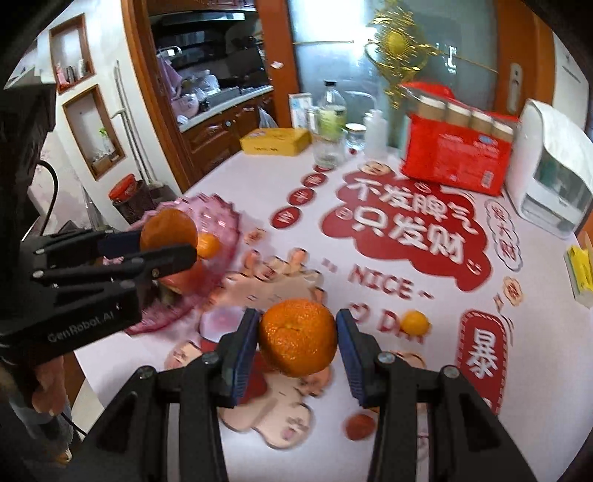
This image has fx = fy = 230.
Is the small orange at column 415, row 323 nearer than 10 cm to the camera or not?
No
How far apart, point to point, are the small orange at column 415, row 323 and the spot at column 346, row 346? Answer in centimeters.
Straight line: 18.3 cm.
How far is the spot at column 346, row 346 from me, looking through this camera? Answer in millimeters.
97 mm.
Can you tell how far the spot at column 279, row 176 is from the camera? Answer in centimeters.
That's 51.4 cm.
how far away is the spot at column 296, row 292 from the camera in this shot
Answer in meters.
0.309 m.
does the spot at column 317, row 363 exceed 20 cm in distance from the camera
No
